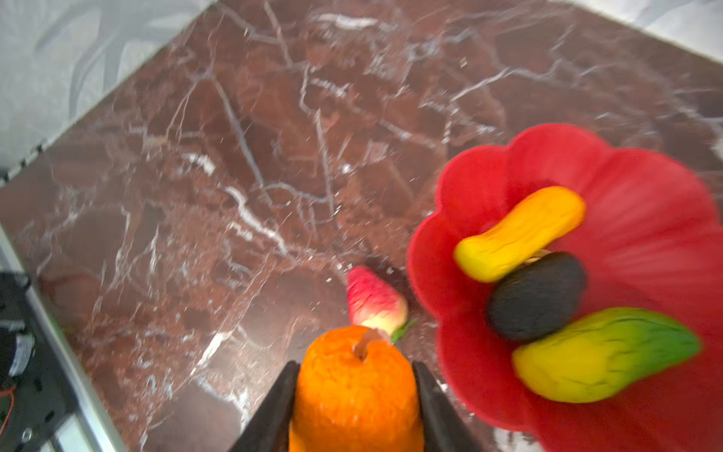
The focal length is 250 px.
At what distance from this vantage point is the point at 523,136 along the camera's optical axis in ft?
0.776

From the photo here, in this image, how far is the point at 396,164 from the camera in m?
0.299

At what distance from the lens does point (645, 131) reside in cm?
27.7

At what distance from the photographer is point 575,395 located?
179 millimetres

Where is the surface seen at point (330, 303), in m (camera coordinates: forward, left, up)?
(0.263, 0.023, -0.073)

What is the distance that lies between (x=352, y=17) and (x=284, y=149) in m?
0.222

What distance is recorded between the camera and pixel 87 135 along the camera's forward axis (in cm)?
36.9

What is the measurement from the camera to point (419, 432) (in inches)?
3.08

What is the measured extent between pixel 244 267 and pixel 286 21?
353mm

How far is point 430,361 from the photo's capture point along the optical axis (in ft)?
0.779

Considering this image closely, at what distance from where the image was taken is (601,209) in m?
0.243

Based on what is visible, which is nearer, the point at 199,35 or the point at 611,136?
the point at 611,136

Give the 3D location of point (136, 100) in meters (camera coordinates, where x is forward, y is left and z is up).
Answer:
(0.378, 0.320, 0.176)

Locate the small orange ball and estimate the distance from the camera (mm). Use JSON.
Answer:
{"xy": [354, 391], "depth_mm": 73}

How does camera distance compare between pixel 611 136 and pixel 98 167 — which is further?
pixel 98 167

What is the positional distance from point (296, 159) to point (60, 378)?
0.332 m

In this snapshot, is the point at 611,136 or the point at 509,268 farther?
the point at 611,136

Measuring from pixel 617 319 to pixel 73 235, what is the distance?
572mm
